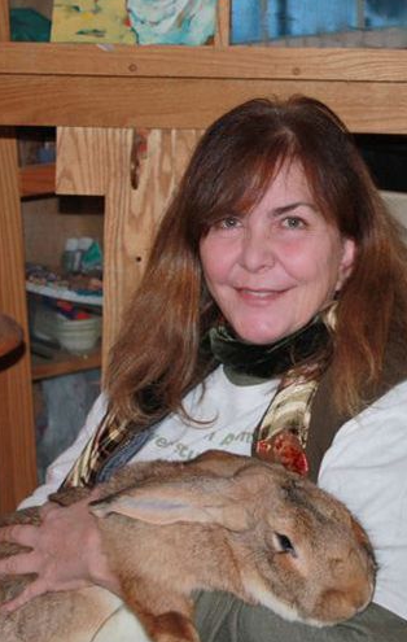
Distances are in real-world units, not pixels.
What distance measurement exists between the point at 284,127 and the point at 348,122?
463mm

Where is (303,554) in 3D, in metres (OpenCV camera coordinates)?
(0.15, 0.34, 1.90)

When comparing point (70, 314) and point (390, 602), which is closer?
point (390, 602)

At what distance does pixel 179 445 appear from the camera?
2.36 metres

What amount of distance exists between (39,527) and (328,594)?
0.63 metres

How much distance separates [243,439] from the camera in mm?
2272

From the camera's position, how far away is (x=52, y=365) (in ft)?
13.0

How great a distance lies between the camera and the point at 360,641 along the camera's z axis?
1.89 metres

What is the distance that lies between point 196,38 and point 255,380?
90 centimetres

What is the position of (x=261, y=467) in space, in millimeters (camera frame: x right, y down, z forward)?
(91, 231, 2034)

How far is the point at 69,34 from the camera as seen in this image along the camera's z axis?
2850 mm

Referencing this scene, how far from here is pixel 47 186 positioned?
372 centimetres

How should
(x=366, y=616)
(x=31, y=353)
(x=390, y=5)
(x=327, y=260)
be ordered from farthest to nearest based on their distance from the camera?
(x=31, y=353), (x=390, y=5), (x=327, y=260), (x=366, y=616)

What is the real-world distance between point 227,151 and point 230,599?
802 mm

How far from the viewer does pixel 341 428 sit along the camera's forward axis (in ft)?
6.70

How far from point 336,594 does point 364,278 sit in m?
0.63

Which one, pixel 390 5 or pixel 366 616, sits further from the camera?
pixel 390 5

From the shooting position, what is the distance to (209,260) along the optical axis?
236 cm

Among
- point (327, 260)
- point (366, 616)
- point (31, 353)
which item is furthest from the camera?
point (31, 353)

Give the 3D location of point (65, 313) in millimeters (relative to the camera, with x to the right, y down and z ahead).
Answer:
(-429, -24, 3996)

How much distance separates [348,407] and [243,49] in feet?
3.25

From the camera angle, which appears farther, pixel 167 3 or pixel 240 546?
pixel 167 3

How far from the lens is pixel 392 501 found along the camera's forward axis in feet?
6.42
